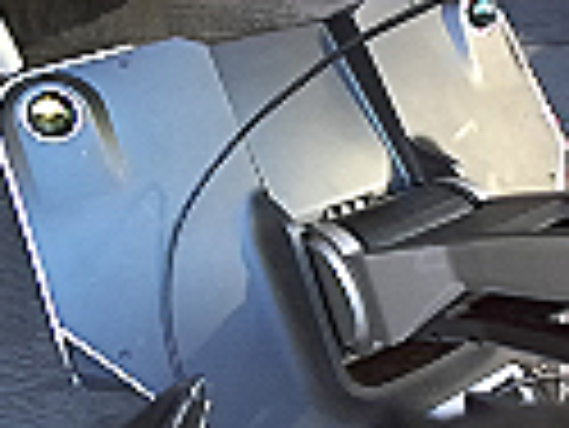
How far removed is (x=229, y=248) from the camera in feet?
1.297

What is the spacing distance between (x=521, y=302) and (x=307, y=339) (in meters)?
0.186

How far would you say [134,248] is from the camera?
36.7 centimetres

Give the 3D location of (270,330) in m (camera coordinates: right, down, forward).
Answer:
(-0.014, 0.112, 0.390)

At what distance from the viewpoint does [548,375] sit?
1.559ft

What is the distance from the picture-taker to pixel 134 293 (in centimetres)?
35.9

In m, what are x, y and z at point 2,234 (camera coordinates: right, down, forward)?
(-0.417, 0.030, 0.571)

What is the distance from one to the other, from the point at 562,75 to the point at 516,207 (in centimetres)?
94.6

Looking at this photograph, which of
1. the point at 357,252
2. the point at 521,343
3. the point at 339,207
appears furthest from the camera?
the point at 339,207

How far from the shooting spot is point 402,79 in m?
0.507

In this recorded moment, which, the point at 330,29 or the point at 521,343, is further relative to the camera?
the point at 330,29

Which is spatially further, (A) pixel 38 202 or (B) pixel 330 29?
(B) pixel 330 29

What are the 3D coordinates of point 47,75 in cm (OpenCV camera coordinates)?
(-22.6, -13.3, 37.6)

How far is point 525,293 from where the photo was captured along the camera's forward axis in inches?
8.93

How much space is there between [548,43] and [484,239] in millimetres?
1033

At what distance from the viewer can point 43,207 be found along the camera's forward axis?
350 millimetres

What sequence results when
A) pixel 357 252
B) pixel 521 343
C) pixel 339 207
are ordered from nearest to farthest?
pixel 521 343 → pixel 357 252 → pixel 339 207

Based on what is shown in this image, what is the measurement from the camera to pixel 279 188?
453 millimetres

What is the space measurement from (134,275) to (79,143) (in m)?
0.135

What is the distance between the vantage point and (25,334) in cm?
57.2

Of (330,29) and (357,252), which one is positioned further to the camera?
(330,29)

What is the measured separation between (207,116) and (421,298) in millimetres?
270

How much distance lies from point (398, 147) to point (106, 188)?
0.331 meters
